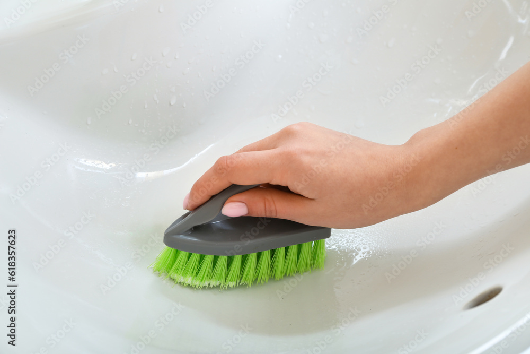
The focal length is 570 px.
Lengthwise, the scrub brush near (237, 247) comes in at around 13.0 centimeters.
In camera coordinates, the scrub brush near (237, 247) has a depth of 44.7 centimeters.
